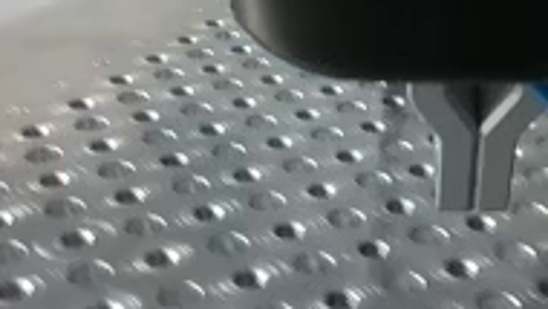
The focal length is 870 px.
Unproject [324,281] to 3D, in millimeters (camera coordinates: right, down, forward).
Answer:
(10, 26, 181)

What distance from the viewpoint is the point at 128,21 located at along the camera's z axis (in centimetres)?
32.5

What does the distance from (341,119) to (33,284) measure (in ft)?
0.336

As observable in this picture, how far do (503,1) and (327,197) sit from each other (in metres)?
0.134

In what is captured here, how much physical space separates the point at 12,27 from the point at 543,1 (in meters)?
0.263

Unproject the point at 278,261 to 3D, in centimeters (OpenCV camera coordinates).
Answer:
(0.1, 2.3, 18.9)

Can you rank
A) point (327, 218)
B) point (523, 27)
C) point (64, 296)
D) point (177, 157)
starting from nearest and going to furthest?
1. point (523, 27)
2. point (64, 296)
3. point (327, 218)
4. point (177, 157)

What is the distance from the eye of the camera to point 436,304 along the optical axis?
17.4 cm

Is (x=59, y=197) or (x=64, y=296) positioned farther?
(x=59, y=197)

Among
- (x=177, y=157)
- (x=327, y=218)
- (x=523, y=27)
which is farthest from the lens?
(x=177, y=157)

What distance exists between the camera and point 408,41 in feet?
0.284

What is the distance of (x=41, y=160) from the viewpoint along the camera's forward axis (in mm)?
231

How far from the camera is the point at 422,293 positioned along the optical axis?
0.581 feet

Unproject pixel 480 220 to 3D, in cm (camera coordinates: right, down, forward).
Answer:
(4.9, 1.6, 20.4)

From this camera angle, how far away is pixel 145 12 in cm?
33.4

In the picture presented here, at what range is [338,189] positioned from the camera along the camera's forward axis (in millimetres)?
216

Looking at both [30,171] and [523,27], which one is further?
[30,171]

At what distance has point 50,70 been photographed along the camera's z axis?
0.282 meters

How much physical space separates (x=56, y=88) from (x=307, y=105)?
2.90 inches

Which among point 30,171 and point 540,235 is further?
point 30,171

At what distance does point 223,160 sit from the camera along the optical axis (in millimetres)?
229

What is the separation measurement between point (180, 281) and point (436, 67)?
106 millimetres
